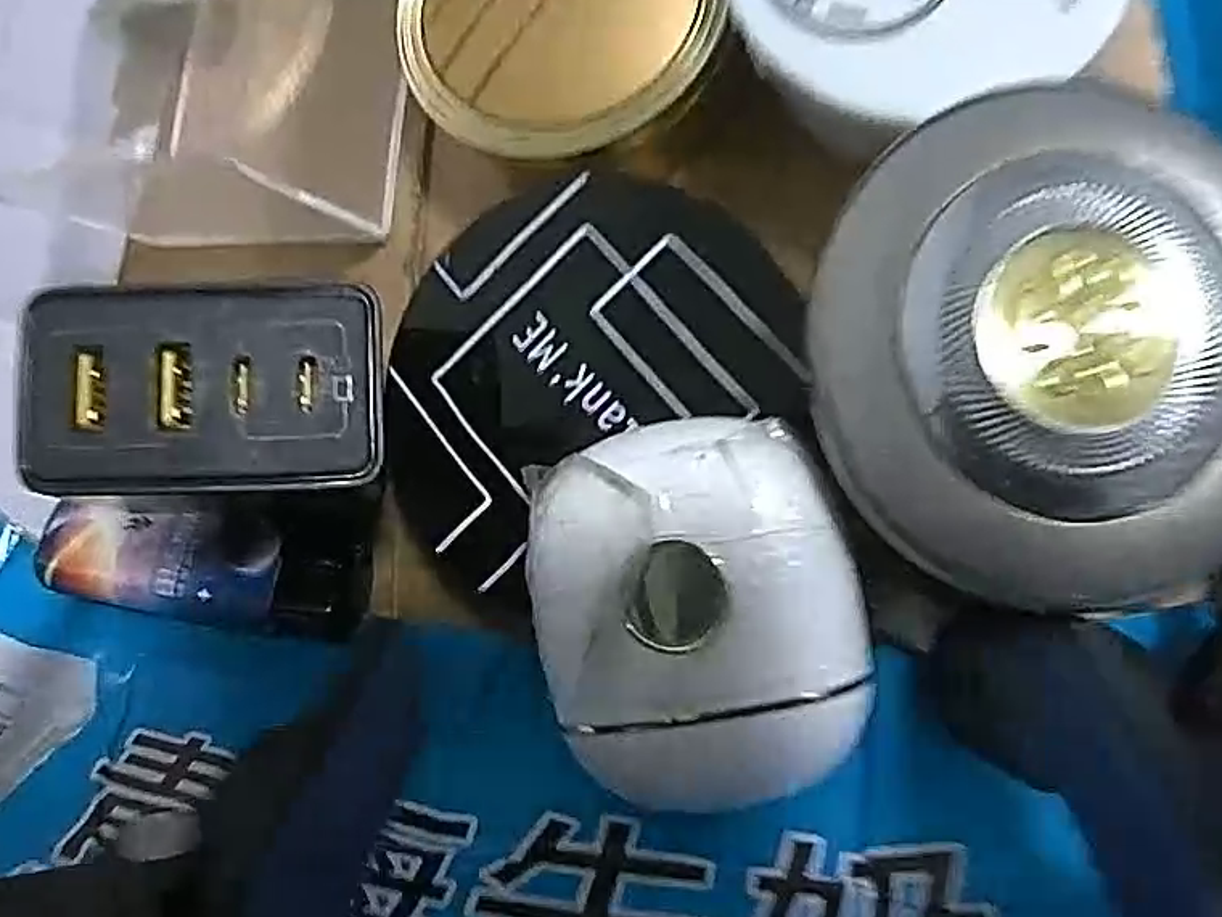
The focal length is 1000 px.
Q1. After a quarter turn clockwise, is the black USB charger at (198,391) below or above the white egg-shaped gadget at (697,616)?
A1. Above

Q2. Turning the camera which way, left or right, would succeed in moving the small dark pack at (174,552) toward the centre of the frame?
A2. Left

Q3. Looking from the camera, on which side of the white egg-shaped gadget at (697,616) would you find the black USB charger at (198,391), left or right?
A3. Left

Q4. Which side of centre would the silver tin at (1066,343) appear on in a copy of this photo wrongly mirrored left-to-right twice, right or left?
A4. Right

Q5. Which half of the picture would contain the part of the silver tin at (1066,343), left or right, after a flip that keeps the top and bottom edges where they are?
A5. Left

